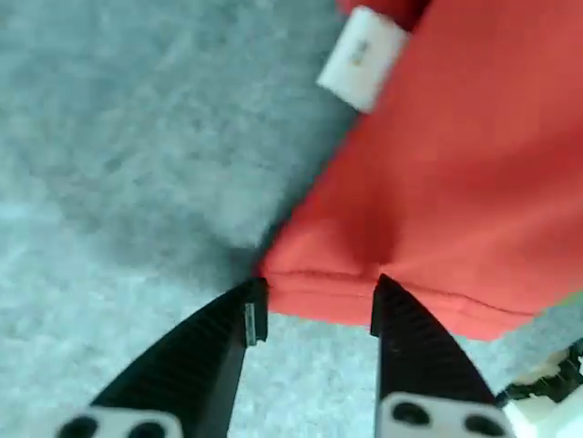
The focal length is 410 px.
1. distance from camera to the spot at column 96, row 93?
3.3 in
2. From the camera's point of view, how much farther is the spot at column 481, row 282 than the spot at column 116, row 77?
2.2 in
3. Please report the distance between the lens and the small white tag at column 361, row 56.
3.6 in
4. From the small white tag at column 361, row 56, how far is the spot at column 525, row 57?
1.6 in
5. When you look at this photo, can you tell me which of the two, the spot at column 521, row 228 or the spot at column 525, row 57, is positioned farther away from the camera that took it?
the spot at column 521, row 228
